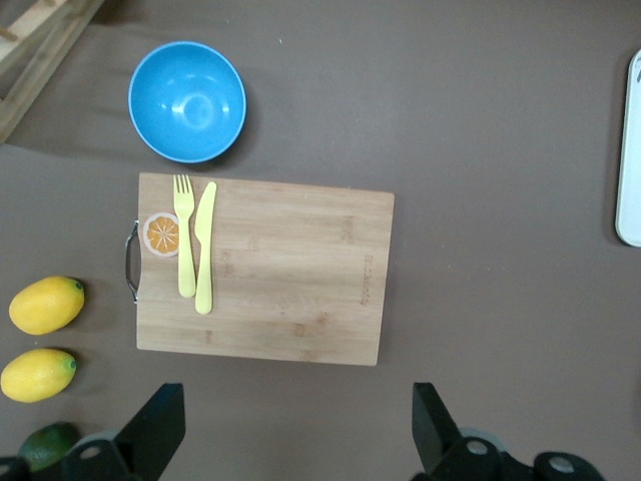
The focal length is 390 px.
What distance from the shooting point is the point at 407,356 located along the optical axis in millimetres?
545

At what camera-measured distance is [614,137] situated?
0.513 metres

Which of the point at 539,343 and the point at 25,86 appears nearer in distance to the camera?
the point at 25,86

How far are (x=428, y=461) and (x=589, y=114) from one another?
0.555m

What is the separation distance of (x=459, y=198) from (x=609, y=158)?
0.688 ft

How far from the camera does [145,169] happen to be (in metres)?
0.503

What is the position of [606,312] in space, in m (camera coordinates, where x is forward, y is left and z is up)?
(0.545, -0.401, -0.095)

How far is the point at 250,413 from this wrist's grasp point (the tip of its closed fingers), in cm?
43.4

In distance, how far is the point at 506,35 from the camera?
49.2 cm

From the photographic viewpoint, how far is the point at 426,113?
50.3 cm

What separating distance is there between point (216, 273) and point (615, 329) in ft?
1.850

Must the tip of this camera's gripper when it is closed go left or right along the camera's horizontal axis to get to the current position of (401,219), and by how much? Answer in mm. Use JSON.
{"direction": "right", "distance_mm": 114}

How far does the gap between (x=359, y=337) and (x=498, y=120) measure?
1.118 ft

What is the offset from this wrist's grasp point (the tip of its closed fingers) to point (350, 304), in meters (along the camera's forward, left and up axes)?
(0.356, -0.046, -0.017)

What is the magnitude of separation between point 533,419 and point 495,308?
7.15 inches

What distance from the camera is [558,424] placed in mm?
565

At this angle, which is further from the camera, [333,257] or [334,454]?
[334,454]

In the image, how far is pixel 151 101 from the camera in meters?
0.459

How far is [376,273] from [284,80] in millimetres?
274

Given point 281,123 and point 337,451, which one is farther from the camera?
point 337,451

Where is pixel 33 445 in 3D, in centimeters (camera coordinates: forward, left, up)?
(49.8, 37.5, -25.9)

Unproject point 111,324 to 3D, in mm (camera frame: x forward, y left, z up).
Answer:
(528, 290, -109)

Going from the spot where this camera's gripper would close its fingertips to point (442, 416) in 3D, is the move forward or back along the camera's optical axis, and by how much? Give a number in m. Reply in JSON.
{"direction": "back", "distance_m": 0.042}

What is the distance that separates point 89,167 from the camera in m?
0.500

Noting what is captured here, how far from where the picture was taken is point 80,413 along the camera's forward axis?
21.39 inches
